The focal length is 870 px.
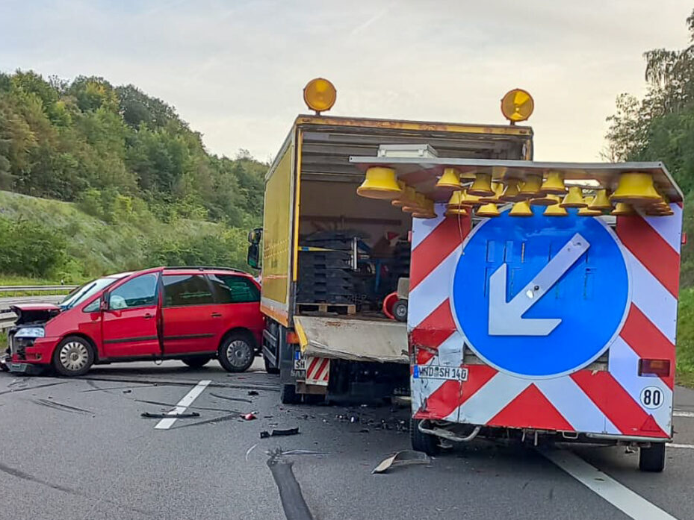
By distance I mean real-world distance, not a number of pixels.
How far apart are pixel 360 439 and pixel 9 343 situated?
22.3 ft

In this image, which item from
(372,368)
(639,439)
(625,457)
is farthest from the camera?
(372,368)

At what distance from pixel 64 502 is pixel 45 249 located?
4894 cm

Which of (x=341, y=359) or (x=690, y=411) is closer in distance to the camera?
(x=341, y=359)

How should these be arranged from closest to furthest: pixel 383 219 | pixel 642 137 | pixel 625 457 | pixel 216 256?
pixel 625 457
pixel 383 219
pixel 642 137
pixel 216 256

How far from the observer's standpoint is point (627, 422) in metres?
6.53

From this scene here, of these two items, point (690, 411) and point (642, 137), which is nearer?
point (690, 411)

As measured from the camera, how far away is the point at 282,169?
11262 millimetres

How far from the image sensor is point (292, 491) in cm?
612

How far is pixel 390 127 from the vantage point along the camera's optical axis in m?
9.60

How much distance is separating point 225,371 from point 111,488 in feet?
26.0

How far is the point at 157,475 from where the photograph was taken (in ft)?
21.4

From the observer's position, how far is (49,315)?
42.6 feet

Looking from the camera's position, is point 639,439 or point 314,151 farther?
point 314,151

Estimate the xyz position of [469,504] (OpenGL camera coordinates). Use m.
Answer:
(0.82, -1.65, -5.86)

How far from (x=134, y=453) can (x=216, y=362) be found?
8.35 metres

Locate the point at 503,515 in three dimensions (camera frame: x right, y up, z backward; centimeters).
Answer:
(101, -165, -560)

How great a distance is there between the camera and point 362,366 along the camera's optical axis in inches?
364

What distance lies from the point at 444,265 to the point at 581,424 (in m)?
1.60

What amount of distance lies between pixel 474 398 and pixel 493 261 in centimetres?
109

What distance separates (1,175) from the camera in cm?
7288

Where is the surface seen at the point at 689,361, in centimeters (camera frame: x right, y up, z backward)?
(677, -200, -1723)

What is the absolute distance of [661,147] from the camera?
134ft
